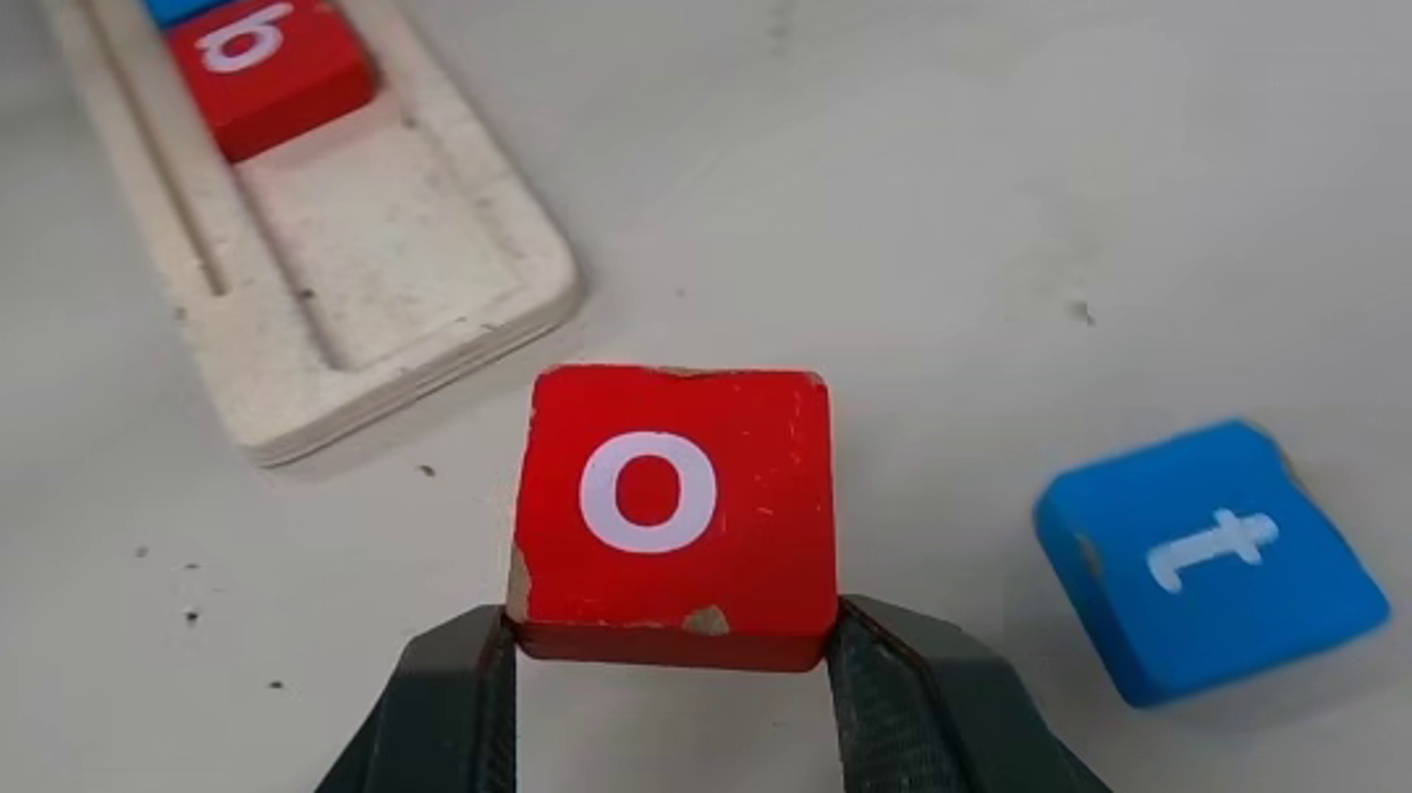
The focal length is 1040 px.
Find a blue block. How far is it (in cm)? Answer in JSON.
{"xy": [1203, 571], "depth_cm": 13.2}
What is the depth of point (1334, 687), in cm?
13.6
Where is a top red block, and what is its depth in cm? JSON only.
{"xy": [674, 516], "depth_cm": 10.0}
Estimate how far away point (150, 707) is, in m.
0.159
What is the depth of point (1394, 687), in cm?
13.5
